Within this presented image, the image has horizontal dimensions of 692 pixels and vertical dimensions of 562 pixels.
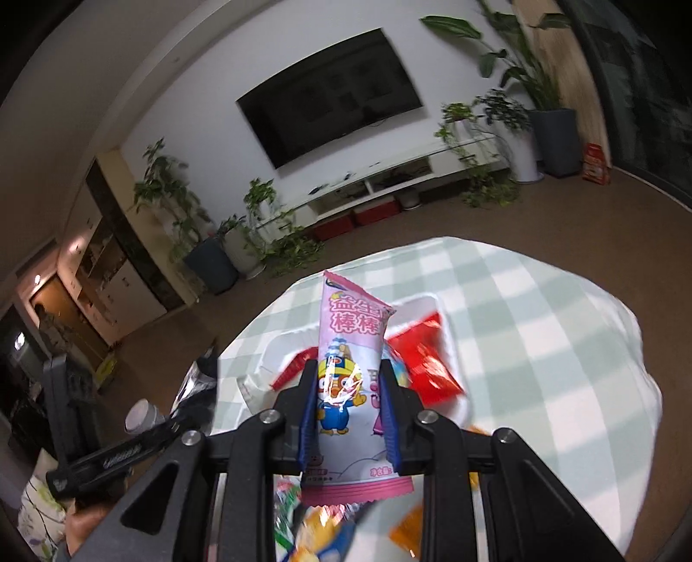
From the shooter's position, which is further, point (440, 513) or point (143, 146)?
point (143, 146)

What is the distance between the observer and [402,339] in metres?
0.281

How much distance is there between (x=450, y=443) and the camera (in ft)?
0.206

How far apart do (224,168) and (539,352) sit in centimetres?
270.1

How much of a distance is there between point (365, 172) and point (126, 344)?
4.505 meters

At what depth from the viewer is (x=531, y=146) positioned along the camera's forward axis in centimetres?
137.5

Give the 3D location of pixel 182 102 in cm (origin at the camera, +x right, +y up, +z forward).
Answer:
(-163.2, 197.0, 168.7)

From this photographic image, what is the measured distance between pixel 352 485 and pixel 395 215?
6.956 ft

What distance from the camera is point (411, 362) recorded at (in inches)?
9.72

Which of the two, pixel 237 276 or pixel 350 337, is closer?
pixel 350 337

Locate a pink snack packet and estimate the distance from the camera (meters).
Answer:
(350, 341), 0.116 meters

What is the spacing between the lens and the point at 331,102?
66.81 inches

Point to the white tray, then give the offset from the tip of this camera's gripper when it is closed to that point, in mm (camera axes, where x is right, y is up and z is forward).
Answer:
(432, 302), offset (109, 34, 199)

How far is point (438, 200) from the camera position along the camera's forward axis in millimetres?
1922

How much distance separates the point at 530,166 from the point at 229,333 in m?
2.596

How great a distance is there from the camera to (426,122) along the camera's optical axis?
1.705m

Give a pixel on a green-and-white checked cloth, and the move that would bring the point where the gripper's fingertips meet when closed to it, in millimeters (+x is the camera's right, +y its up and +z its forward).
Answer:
[540,346], offset (208, -13, 98)

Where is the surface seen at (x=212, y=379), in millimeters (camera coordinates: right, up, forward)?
(-122, -72, 211)

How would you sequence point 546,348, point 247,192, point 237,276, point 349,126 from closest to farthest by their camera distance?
1. point 546,348
2. point 349,126
3. point 247,192
4. point 237,276

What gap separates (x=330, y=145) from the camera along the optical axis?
6.425ft
